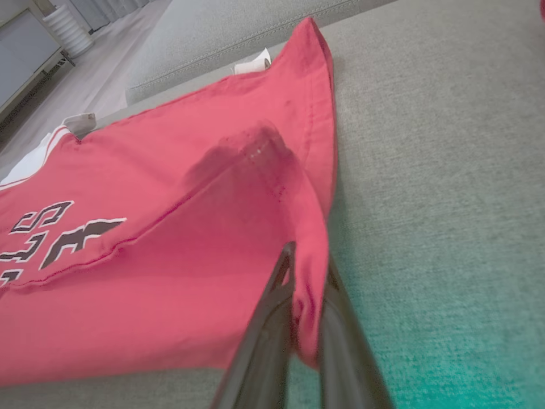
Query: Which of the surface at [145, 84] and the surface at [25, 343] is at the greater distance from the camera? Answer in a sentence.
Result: Of the surface at [145, 84] and the surface at [25, 343], the more distant from the viewpoint is the surface at [145, 84].
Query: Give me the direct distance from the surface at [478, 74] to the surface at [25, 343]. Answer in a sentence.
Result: The distance of the surface at [478, 74] from the surface at [25, 343] is about 282mm.
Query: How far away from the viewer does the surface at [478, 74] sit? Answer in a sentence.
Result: From where the picture was taken, the surface at [478, 74] is about 146mm away.
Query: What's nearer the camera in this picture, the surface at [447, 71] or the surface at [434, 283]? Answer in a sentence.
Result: In the depth comparison of the surface at [447, 71] and the surface at [434, 283], the closer one is the surface at [434, 283].
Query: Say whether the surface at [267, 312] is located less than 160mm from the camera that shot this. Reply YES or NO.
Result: YES
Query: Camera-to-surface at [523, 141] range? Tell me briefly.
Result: The surface at [523, 141] is at a depth of 113mm.
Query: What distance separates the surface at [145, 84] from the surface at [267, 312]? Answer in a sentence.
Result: The distance separating the surface at [145, 84] and the surface at [267, 312] is roughly 565mm.
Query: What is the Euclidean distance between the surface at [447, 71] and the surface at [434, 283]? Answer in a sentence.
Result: Measured in 3D, the distance from the surface at [447, 71] to the surface at [434, 283] is 129mm.
